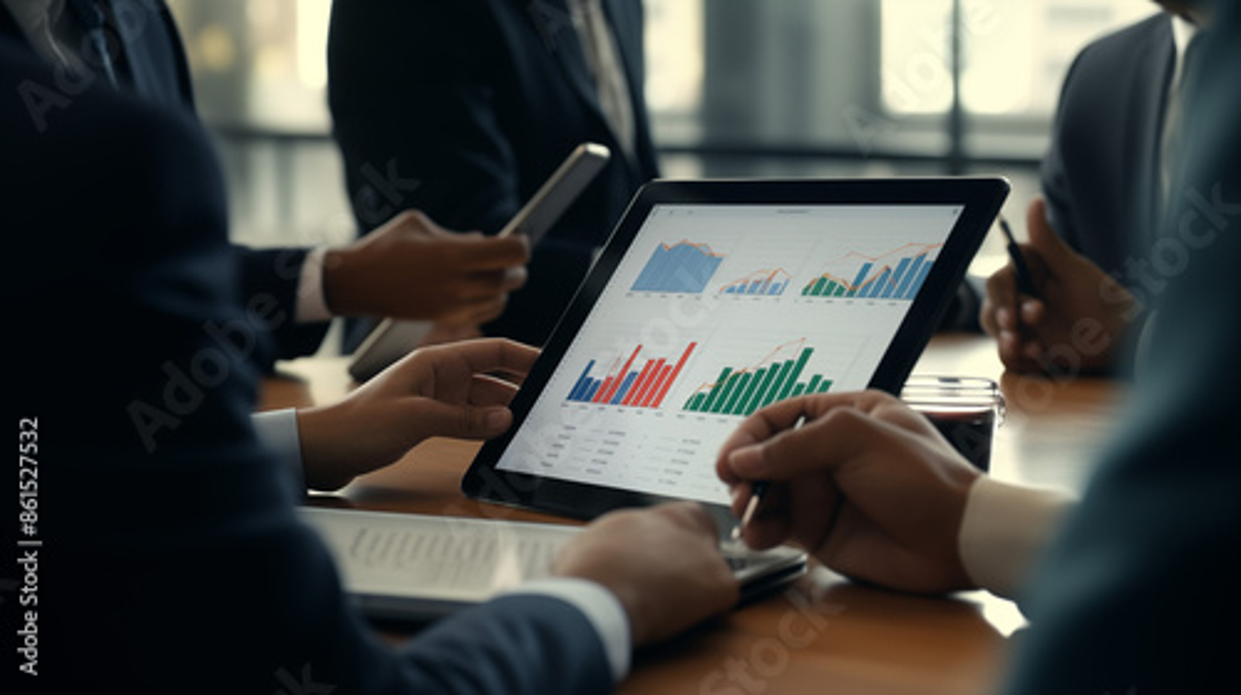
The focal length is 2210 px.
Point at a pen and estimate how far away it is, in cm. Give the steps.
Pixel: (758, 495)
Edge pixels: (733, 539), (802, 415)
Span in the image = sqrt((802 - 733)**2 + (539 - 415)**2) = 142 px
Real span ~ 8.2 cm
Depth = focal length * real span / span in the image = 2210 * 8.2 / 142 = 127.6 cm
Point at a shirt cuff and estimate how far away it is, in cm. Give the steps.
Pixel: (594, 614)
Edge pixels: (539, 579), (629, 649)
Span in the image = sqrt((629 - 539)**2 + (649 - 579)**2) = 114 px
Real span ~ 5.9 cm
Depth = focal length * real span / span in the image = 2210 * 5.9 / 114 = 114.4 cm
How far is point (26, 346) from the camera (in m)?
1.020
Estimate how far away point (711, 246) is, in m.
1.476
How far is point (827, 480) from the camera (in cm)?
128.4
